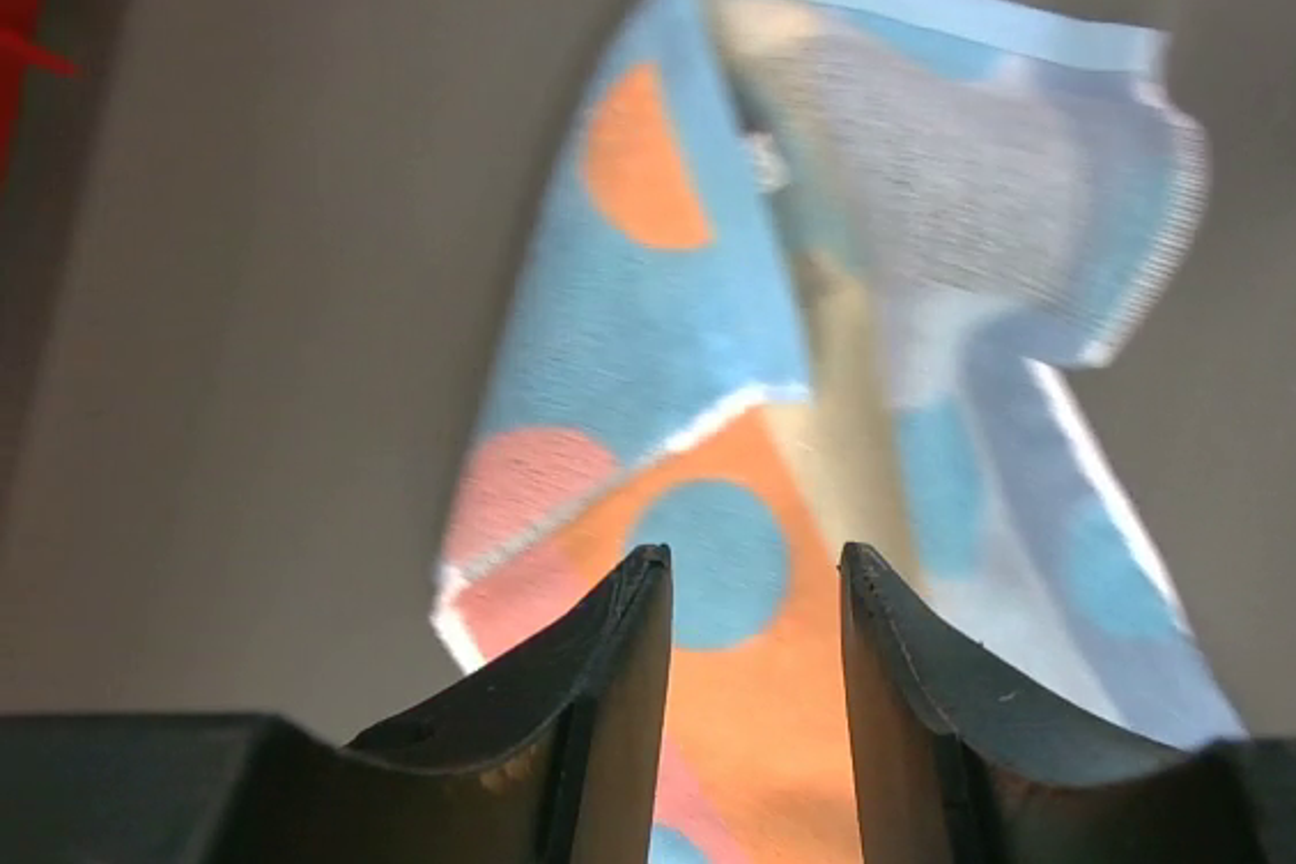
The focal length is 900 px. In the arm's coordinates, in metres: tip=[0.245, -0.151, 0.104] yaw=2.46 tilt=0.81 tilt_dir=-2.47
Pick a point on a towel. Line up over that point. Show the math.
Towel: pixel (865, 196)
Spot straight below the gripper: (682, 494)
Error right in the image: about 0.046 m
Error up in the image: about 0.077 m
Image right, in the arm's axes = (cos(yaw), sin(yaw)) = (cos(2.46), sin(2.46)) = (-0.777, 0.630)
Image up, in the arm's axes = (-sin(yaw), cos(yaw)) = (-0.630, -0.777)
Move = error right * image right + error up * image up = 0.046 * (-0.777, 0.630) + 0.077 * (-0.630, -0.777) = (-0.084, -0.031) m
Goal = tip + move = (0.245, -0.151) + (-0.084, -0.031) = (0.161, -0.182) m
Length of the move = sqrt((-0.084)^2 + (-0.031)^2) = 0.090 m
Lined up to begin with (within 0.02 m)? 0.090 >= 0.02, so no
